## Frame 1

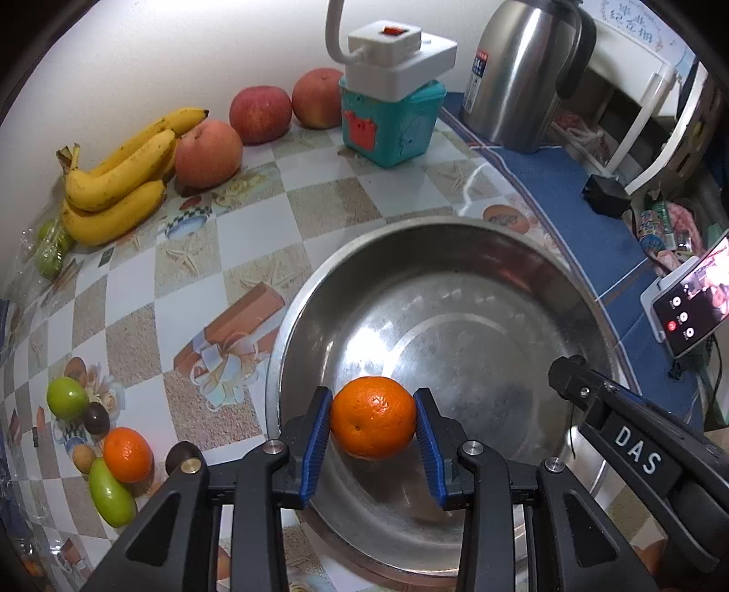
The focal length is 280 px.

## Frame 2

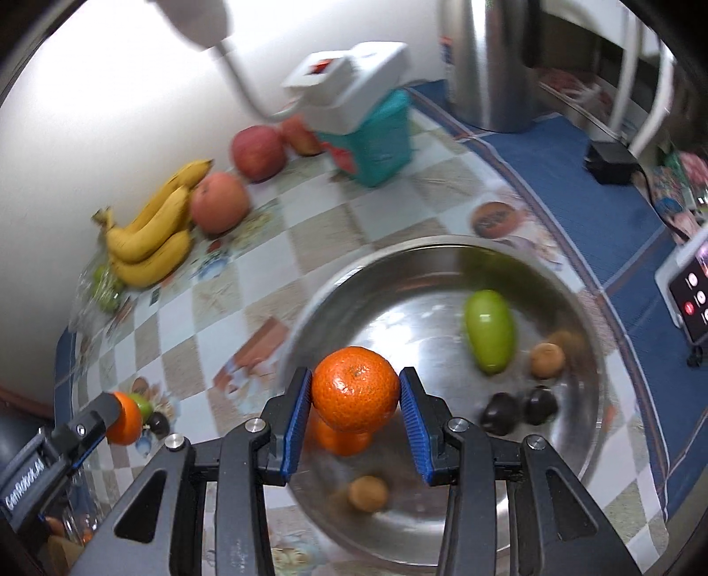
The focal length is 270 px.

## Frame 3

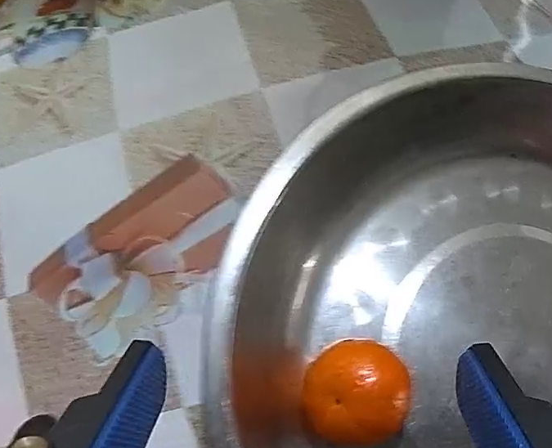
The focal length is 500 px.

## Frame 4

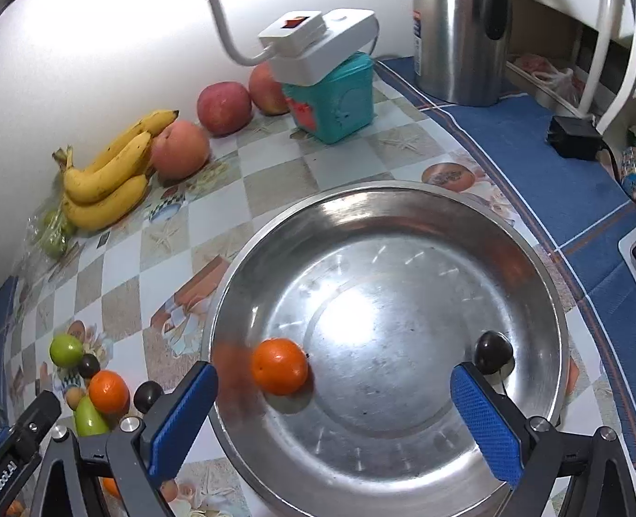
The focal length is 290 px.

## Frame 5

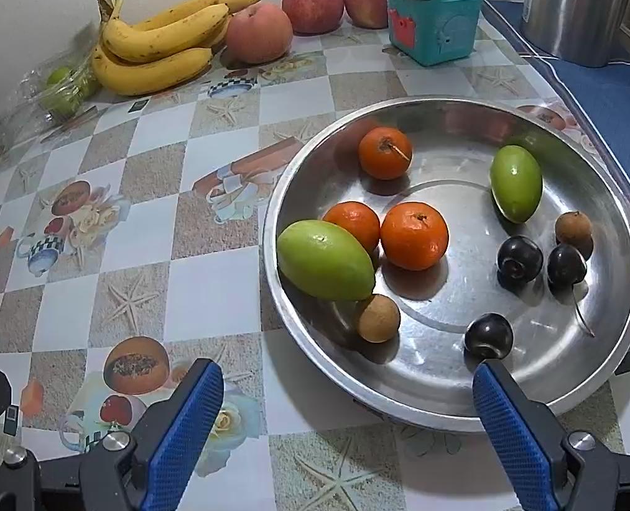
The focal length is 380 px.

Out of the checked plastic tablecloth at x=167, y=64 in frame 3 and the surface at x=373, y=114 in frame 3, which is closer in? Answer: the surface at x=373, y=114 in frame 3
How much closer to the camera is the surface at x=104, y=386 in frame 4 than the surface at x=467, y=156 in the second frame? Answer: 3 inches
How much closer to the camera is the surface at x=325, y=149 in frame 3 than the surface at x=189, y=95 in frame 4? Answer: 7 inches
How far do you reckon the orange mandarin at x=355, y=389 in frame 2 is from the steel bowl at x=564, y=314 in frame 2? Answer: ~6 inches
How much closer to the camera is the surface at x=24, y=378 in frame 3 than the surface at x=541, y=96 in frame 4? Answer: 5 inches
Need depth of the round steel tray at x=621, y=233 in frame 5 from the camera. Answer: ~7 inches
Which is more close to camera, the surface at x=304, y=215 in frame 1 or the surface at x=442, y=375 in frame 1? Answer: the surface at x=442, y=375 in frame 1
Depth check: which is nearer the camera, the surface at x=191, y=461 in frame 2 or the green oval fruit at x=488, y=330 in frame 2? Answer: the surface at x=191, y=461 in frame 2
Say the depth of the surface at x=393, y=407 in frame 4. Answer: ~6 inches
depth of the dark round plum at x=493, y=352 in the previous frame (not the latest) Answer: ~6 inches
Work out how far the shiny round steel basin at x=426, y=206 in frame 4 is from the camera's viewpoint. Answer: ~8 inches
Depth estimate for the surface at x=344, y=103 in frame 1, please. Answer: ~8 inches
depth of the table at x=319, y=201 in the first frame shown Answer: ~9 inches
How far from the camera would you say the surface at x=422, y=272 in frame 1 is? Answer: ~8 inches
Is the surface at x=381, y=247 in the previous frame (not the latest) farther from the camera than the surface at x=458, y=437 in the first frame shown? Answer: yes
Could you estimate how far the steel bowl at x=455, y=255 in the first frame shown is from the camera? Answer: ~7 inches
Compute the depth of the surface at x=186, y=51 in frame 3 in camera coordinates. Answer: ~9 inches
